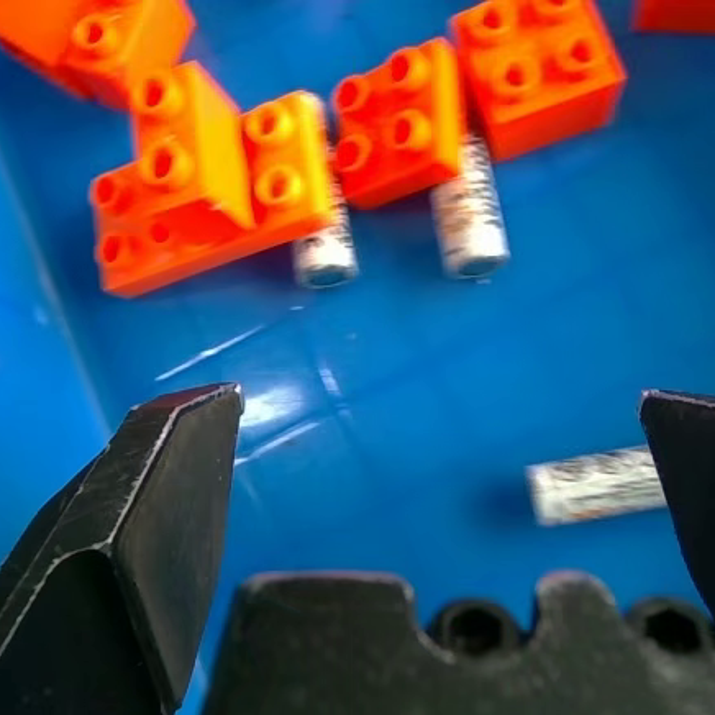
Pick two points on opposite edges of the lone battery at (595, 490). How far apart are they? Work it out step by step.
Physical size ≈ 1.3 cm
Edge pixels: (590, 455), (600, 517)
Size in the image = √((600 - 590)² + (517 - 455)²) = 63 px
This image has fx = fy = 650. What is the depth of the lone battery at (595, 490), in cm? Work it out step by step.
Depth = focal length × physical size / size in the image = 650 × 1.3 / 63 = 13.4 cm
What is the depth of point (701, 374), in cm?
15.0
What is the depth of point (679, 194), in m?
0.16
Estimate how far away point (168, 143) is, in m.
0.13
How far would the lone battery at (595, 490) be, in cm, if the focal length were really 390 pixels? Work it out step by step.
Depth = focal length × physical size / size in the image = 390 × 1.3 / 63 = 8.0 cm
